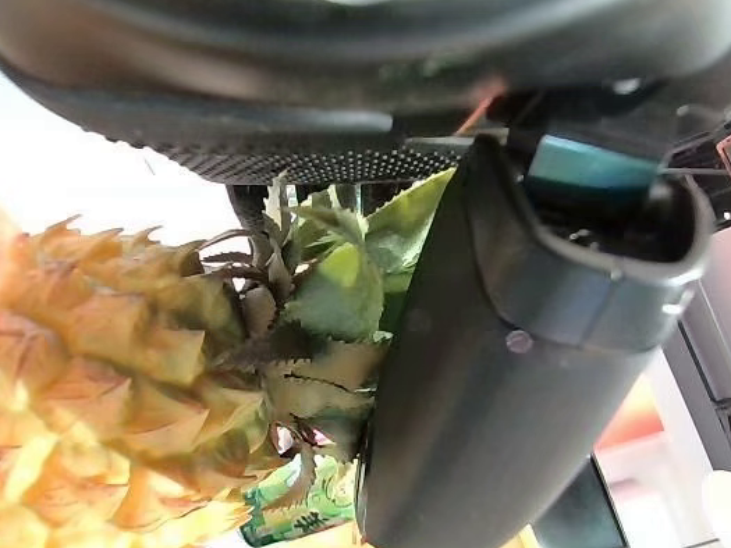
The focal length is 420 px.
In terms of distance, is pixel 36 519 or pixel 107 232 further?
pixel 107 232

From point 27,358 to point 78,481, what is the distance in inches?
0.98

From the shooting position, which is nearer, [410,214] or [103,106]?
[103,106]

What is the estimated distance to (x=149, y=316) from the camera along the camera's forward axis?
0.083 meters

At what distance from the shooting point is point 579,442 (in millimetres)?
63

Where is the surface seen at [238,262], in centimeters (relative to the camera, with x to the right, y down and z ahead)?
(-3.1, -0.3, 10.1)

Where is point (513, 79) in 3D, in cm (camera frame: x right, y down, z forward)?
(1.7, -2.3, 5.1)

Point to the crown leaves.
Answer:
[334,301]

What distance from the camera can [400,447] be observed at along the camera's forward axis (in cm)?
7.2

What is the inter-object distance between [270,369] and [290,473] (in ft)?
0.118

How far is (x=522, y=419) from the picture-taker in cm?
6.0

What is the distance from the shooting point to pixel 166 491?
0.082m

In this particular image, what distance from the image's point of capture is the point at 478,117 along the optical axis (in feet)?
0.189

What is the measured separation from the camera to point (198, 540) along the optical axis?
0.087m

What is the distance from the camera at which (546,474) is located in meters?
0.066

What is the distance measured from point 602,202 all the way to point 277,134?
4.5 centimetres

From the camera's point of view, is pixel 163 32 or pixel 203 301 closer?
pixel 163 32

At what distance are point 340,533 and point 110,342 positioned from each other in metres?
0.225
